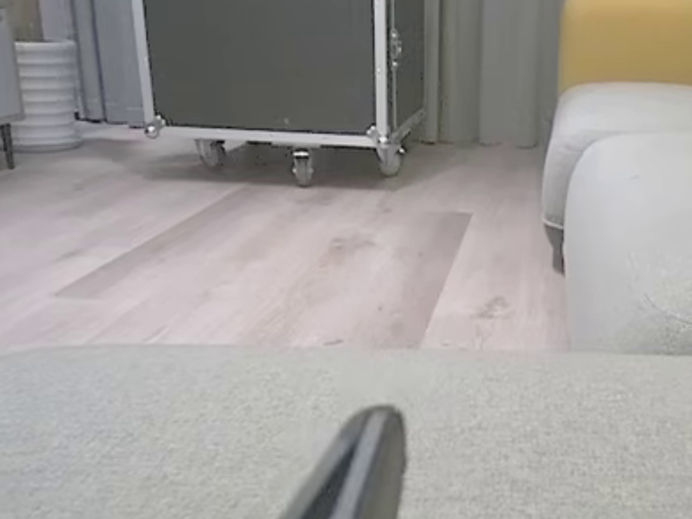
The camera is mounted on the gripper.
[request] Guess how far the point at (x=81, y=200) is from the lens. Reply in plain English.
[reply] Maybe 2.62 m.
[request] Which lies at the greater depth: the point at (x=596, y=507) or the point at (x=568, y=22)? Reply in plain English.
[reply] The farther one is the point at (x=568, y=22).
[request] Camera distance of the point at (x=311, y=88)? Reply in plain English.
[reply] Maybe 2.73 m.
[request] closer one? the point at (x=553, y=427) / the point at (x=218, y=332)
Reply in plain English.
[reply] The point at (x=553, y=427) is closer to the camera.
[request] Camera distance of the point at (x=364, y=302)? Reply in plain English.
[reply] About 1.74 m from the camera.
